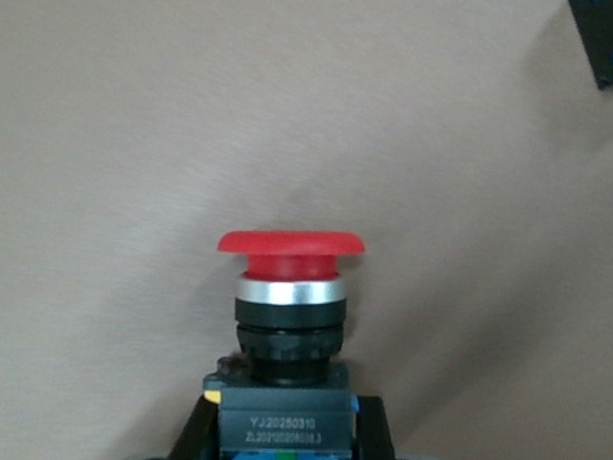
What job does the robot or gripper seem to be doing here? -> It seems to be holding or moving a push-button switch above a plain surface.
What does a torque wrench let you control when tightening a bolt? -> The tightening torque
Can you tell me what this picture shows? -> A red mushroom-shaped push button with a silver ring and a dark body is seen against a plain beige-grey surface.
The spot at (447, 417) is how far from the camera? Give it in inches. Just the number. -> 6.4
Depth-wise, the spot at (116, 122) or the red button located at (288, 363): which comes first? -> red button located at (288, 363)
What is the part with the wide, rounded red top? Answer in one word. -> Button
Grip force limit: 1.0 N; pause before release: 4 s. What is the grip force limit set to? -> The grip force limit is set to 1.0 N.
